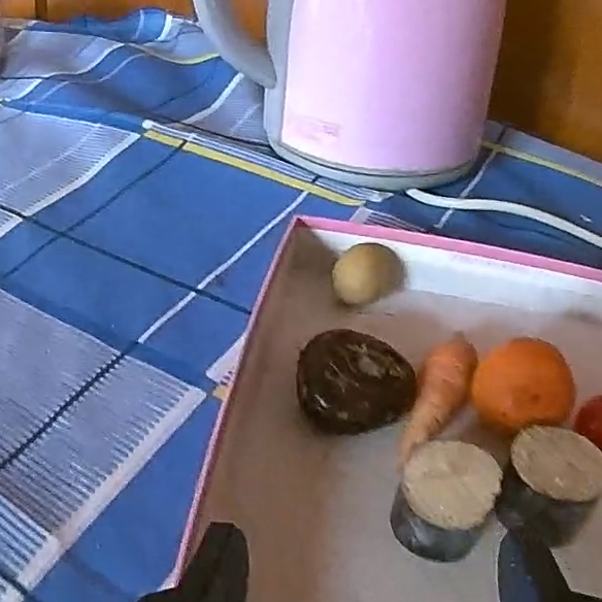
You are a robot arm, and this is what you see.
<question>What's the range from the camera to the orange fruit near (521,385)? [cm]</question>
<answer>22 cm.</answer>
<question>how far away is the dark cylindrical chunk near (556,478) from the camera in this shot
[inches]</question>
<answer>8 in.</answer>
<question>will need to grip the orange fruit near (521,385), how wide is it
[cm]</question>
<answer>4 cm.</answer>
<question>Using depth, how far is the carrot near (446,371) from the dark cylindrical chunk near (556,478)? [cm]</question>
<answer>6 cm.</answer>
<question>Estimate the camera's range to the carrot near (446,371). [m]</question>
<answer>0.24 m.</answer>
